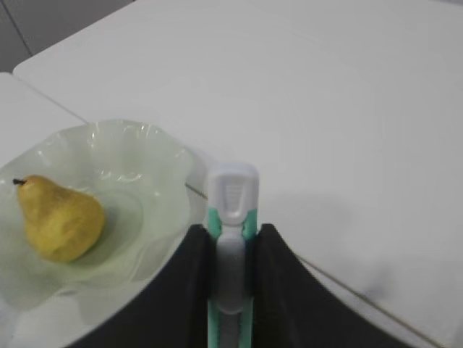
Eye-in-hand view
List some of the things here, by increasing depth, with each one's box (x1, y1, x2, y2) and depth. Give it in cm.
1. yellow pear: [13, 175, 106, 262], 32.6 cm
2. pale green bowl: [0, 120, 206, 348], 42.4 cm

